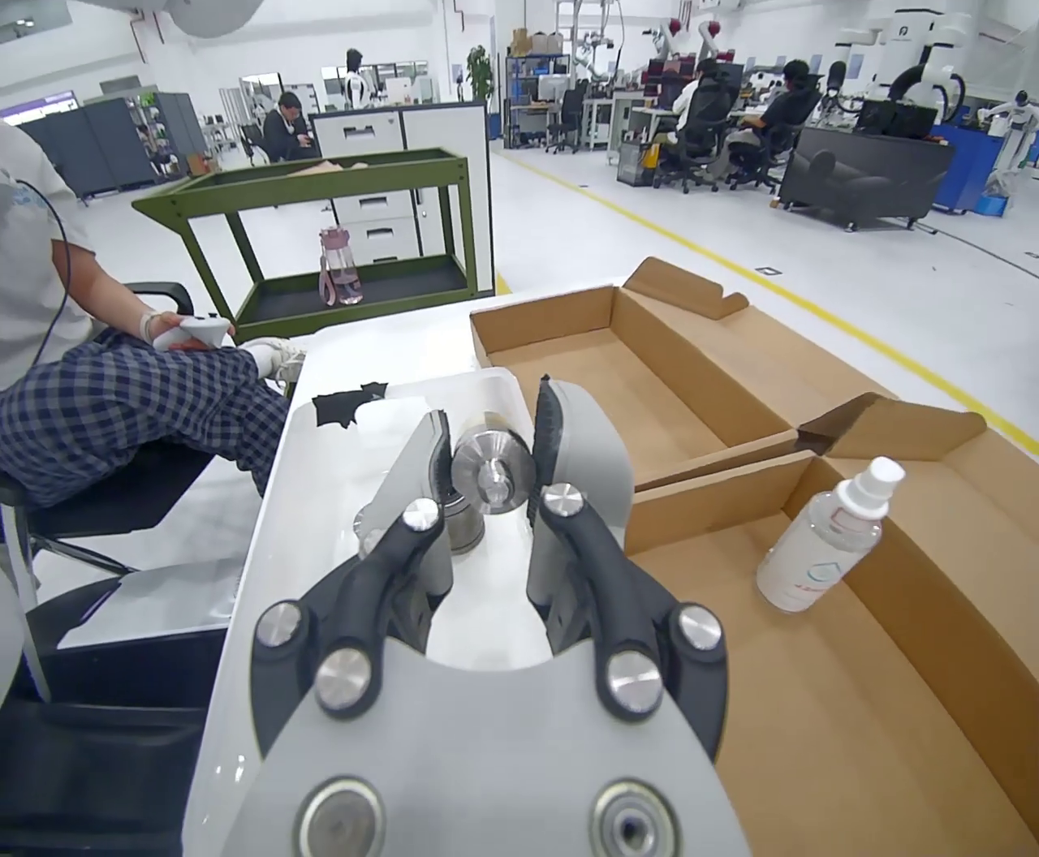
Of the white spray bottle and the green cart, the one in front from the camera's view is the white spray bottle.
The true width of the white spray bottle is 4.1 cm.
